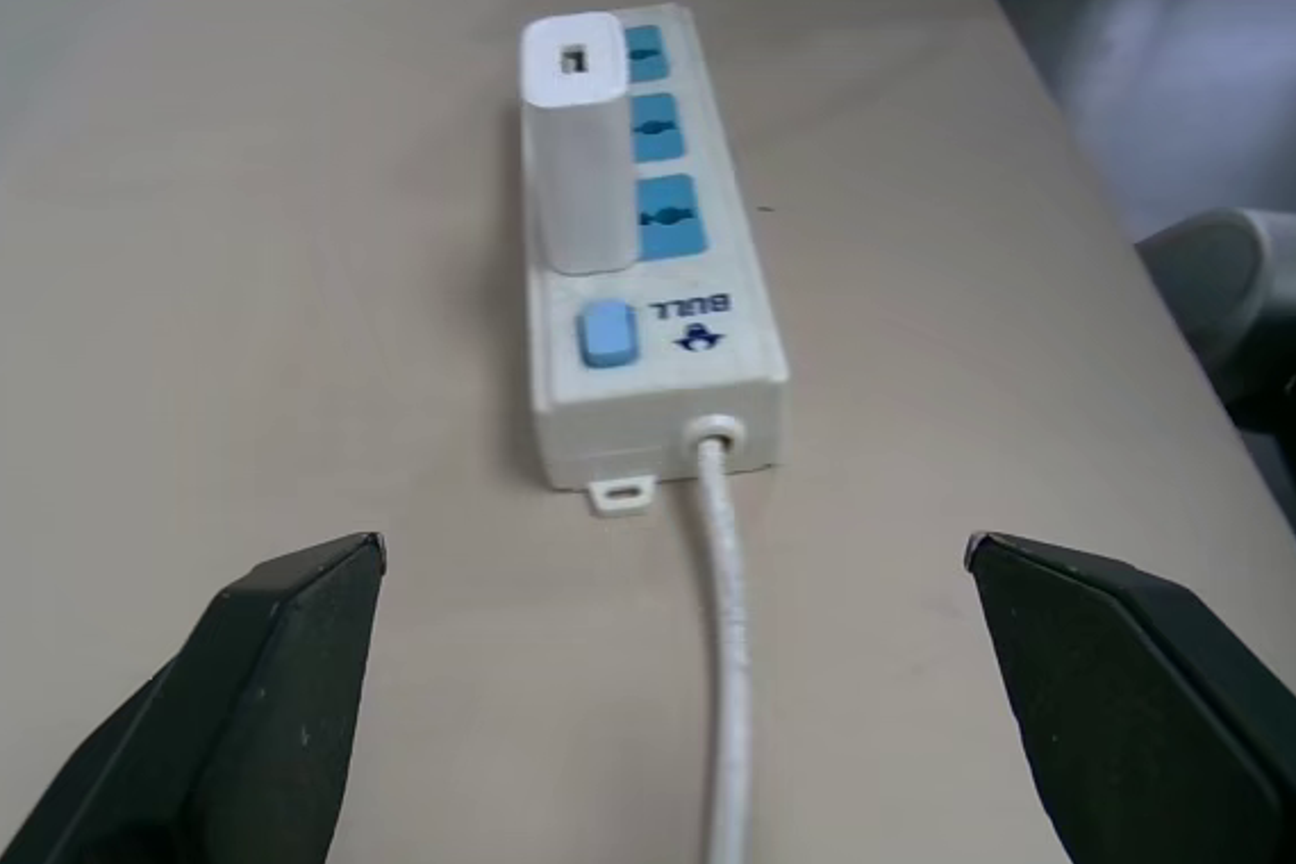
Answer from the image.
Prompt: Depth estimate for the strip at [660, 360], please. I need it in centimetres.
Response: 20.3 cm

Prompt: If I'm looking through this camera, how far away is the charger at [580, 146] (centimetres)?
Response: 19.4 cm

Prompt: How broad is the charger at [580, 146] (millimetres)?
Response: 24 mm

